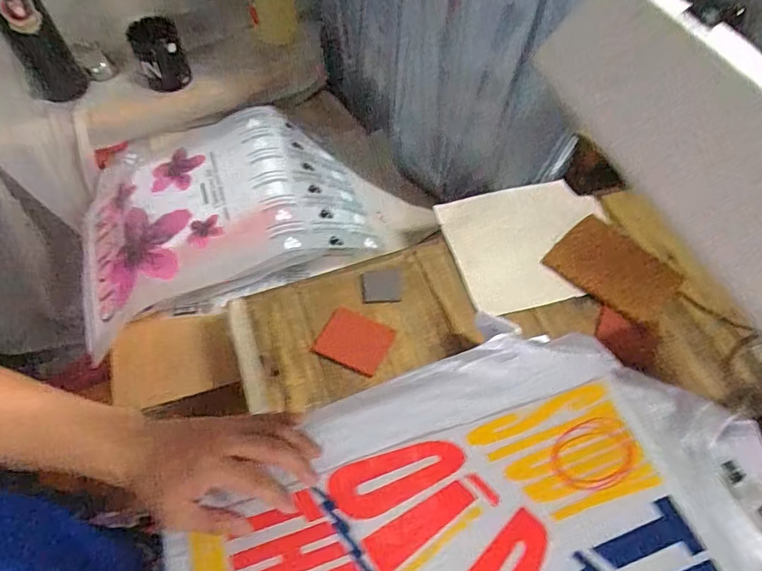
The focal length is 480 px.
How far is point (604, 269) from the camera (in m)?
0.692
